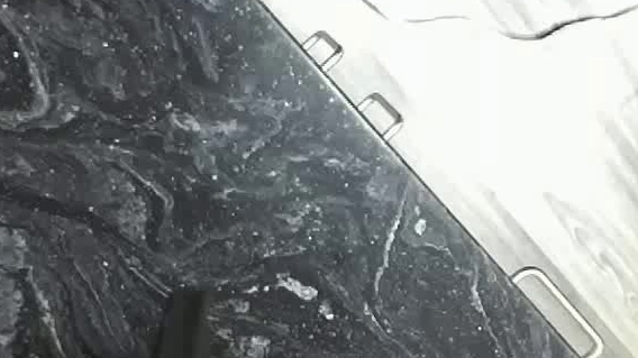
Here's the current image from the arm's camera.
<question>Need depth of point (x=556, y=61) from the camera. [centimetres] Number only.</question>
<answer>136.2</answer>
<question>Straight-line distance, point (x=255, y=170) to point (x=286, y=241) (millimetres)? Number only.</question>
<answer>45</answer>
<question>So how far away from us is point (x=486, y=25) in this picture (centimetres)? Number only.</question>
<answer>132.2</answer>
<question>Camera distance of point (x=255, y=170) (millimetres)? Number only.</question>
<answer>434</answer>
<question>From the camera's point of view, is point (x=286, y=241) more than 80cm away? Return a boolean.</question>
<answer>false</answer>
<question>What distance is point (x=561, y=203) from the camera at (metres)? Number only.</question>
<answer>1.445</answer>
